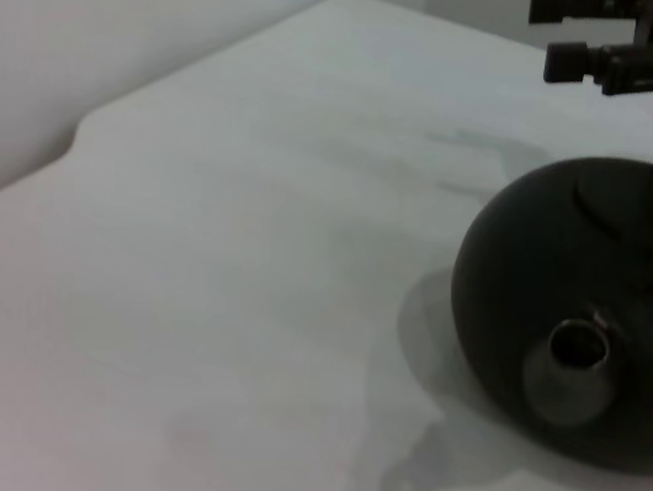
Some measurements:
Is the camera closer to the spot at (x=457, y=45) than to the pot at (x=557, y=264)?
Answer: No
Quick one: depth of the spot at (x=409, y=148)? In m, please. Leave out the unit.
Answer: 0.485
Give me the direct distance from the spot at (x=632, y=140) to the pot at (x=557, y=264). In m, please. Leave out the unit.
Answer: 0.329
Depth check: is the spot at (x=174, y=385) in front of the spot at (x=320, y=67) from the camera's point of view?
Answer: Yes
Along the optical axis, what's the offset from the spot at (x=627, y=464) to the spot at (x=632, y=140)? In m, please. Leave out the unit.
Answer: 0.280
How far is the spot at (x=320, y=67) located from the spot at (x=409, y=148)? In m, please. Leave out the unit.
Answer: 0.127
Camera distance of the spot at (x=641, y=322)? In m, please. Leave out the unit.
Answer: 0.243
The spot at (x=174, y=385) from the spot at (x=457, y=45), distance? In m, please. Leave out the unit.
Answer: 0.462
